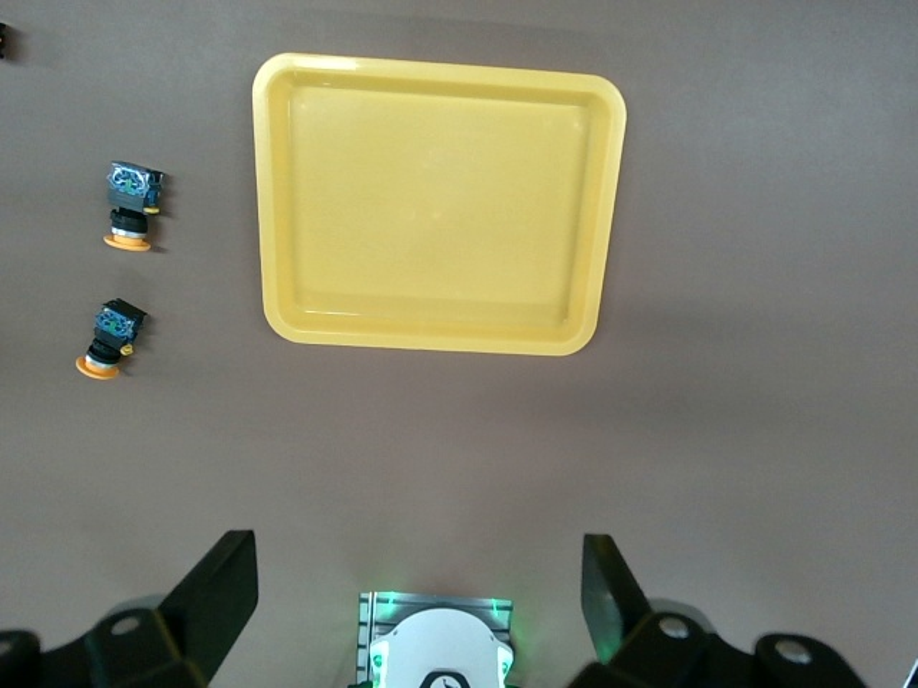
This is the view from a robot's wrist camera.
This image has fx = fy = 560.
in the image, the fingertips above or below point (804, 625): above
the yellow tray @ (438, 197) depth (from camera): 54 cm
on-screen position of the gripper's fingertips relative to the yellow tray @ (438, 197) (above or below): below
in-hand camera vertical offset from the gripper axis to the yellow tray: 16 cm up
